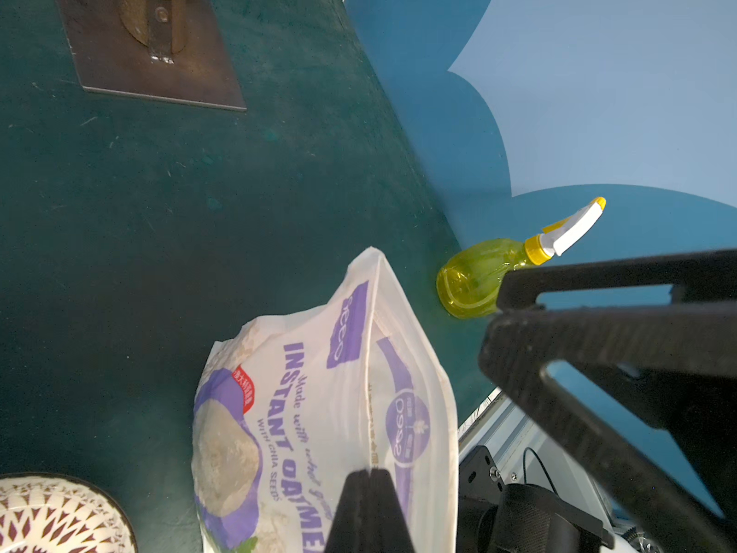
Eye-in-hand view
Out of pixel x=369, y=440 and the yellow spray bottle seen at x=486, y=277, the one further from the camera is the yellow spray bottle seen at x=486, y=277.
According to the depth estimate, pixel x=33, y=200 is 23.2 cm from the camera.
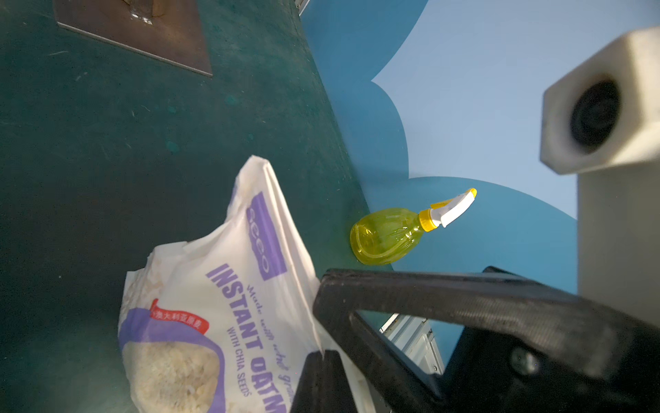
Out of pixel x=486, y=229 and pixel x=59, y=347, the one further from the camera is pixel x=486, y=229.
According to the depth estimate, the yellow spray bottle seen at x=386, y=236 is 38.4 cm from the camera.
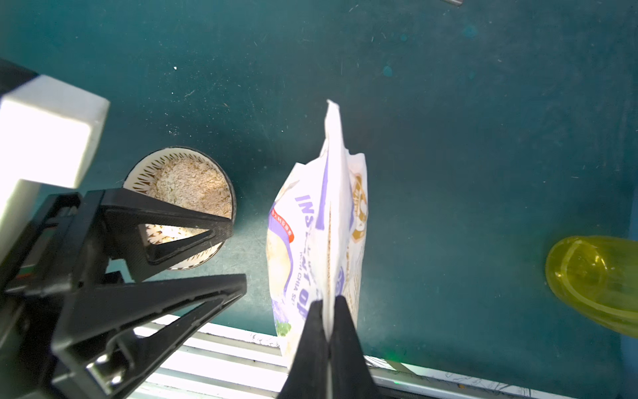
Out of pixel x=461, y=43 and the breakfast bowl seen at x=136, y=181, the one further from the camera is pixel x=461, y=43.
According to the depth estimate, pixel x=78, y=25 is 28.4 cm from the camera.
